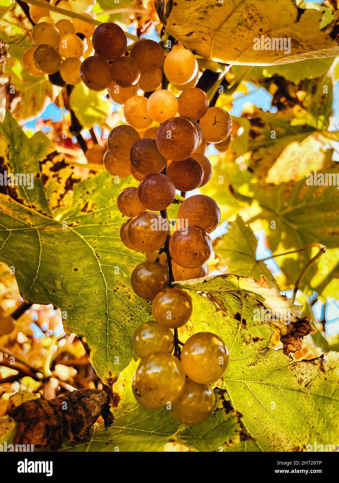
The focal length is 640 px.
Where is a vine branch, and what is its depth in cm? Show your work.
Position in the image: (170, 270)
Endpoints: (164, 168), (177, 357)
Size in the image = √((177 - 164)² + (357 - 168)²) = 189 px
True size ≈ 6.2 cm
Distance = focal length · true size / size in the image = 640 · 6.2 / 189 = 21.0 cm
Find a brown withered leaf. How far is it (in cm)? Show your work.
Position in the image: (60, 418)
Endpoints: (16, 429), (108, 406)
Size in the image = √((108 - 16)² + (429 - 406)²) = 95 px
True size ≈ 3.4 cm
Distance = focal length · true size / size in the image = 640 · 3.4 / 95 = 22.9 cm
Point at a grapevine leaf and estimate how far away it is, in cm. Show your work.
Position in the image: (165, 427)
Endpoints: (65, 443), (247, 431)
Size in the image = √((247 - 65)² + (443 - 431)²) = 182 px
True size ≈ 6.5 cm
Distance = focal length · true size / size in the image = 640 · 6.5 / 182 = 22.9 cm
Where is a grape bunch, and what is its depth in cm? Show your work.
Position in the image: (158, 174)
Endpoints: (88, 0), (201, 420)
Size in the image = √((201 - 88)² + (420 - 0)²) = 435 px
True size ≈ 15.0 cm
Distance = focal length · true size / size in the image = 640 · 15.0 / 435 = 22.1 cm
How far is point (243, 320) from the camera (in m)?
0.243
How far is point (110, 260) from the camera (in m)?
0.261
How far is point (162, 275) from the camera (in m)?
0.207
